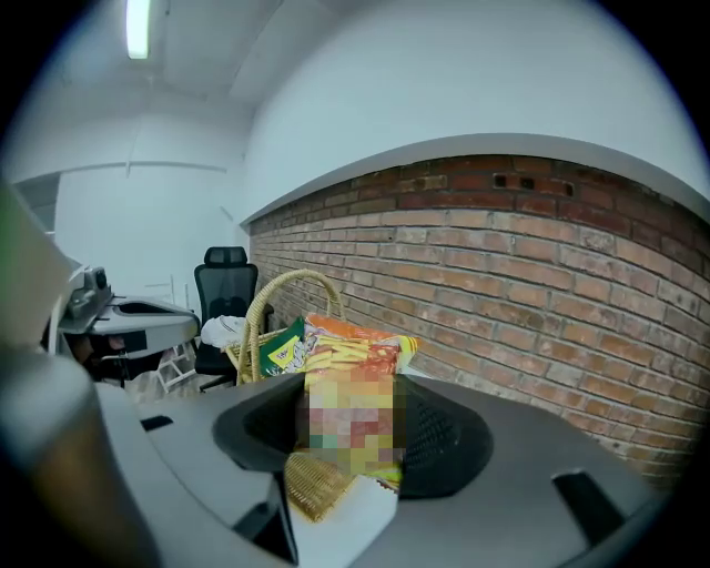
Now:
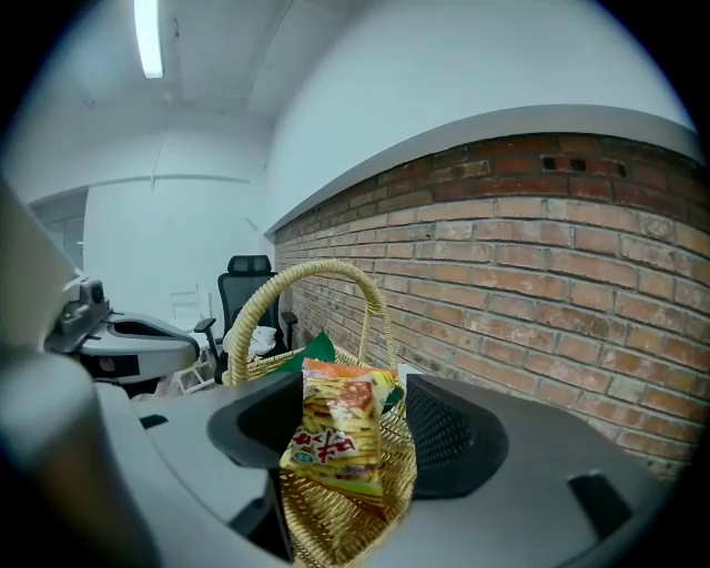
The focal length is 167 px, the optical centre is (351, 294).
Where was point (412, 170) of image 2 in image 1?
[381, 178]
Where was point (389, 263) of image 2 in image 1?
[358, 260]
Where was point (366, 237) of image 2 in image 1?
[338, 235]
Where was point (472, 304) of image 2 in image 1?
[423, 297]
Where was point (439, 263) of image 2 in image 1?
[398, 262]
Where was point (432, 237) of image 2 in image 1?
[393, 240]
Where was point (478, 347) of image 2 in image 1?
[429, 333]
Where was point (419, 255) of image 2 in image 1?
[383, 255]
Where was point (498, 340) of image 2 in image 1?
[445, 327]
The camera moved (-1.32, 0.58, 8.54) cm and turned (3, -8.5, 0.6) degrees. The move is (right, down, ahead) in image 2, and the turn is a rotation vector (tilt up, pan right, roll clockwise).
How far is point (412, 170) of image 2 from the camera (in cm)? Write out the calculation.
Match in image 1: (381, 178)
Lens distortion: too large to triangulate
Depth by eye ≈ 48.1 cm
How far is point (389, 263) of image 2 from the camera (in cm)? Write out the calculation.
Match in image 1: (358, 260)
Lens distortion: small
Corrected for the turn = (358, 260) rotated by (-3, 8.5, -0.6) degrees = (383, 268)
Disparity in x = 383 - 389 = -6 px, too small to triangulate
Depth by eye ≈ 60.2 cm
